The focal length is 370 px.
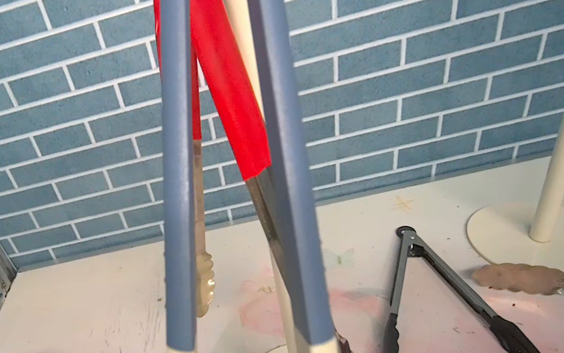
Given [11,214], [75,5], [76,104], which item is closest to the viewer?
[75,5]

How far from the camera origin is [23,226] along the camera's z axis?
57.2 centimetres

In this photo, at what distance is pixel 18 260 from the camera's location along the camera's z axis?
60.1cm

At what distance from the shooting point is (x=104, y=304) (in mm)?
494

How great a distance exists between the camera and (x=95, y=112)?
51.3cm

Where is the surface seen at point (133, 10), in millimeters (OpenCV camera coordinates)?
(-197, -206, 465)

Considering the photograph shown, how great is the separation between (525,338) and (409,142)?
32.3 cm

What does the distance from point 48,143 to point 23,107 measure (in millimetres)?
64

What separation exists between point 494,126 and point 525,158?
0.277 feet

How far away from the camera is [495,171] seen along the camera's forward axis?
66.7 cm

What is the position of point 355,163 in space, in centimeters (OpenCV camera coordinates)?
(10.9, -1.7, 66.7)

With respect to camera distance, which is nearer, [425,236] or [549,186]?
[549,186]

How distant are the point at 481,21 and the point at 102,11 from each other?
515mm

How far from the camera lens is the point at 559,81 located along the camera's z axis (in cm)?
67.8

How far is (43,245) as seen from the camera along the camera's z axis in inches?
23.60

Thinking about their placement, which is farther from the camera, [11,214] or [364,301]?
[11,214]

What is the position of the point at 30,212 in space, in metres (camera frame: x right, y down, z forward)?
(-0.436, 0.059, 0.563)

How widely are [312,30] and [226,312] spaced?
0.372 metres

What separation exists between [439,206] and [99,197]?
1.718ft

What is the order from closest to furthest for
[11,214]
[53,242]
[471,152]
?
[11,214] < [53,242] < [471,152]

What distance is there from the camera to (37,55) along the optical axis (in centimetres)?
45.6

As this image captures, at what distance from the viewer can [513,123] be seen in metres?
0.697

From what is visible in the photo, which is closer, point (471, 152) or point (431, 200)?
point (431, 200)
